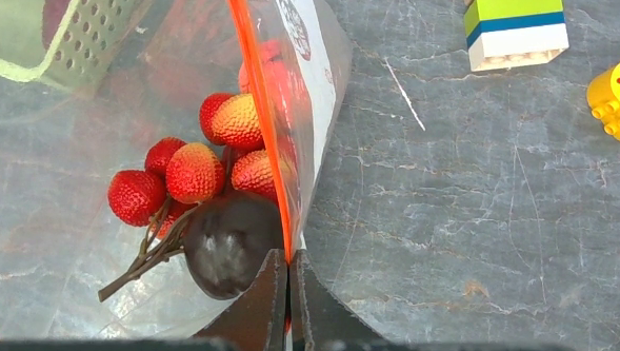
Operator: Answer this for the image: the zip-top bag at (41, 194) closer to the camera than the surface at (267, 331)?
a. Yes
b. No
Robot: b
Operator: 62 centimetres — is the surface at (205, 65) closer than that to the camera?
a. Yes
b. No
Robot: a
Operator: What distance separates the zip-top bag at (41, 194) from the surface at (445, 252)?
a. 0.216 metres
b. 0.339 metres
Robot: b
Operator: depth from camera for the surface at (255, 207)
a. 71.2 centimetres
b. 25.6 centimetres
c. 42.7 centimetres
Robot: b
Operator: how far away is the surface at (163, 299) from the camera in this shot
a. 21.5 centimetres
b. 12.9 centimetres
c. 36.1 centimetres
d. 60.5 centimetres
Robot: c
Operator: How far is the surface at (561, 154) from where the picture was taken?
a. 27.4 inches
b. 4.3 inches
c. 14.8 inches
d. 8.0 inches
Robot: c
